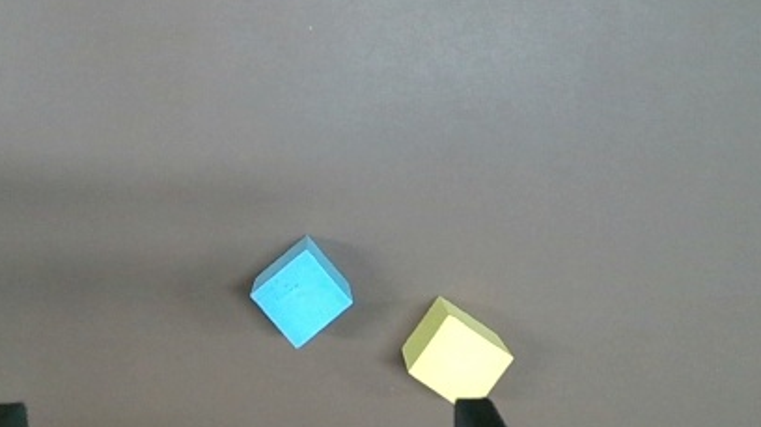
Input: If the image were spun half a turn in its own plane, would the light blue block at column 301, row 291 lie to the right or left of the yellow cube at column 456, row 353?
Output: right
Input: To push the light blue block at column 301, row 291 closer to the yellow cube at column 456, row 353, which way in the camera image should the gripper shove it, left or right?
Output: right
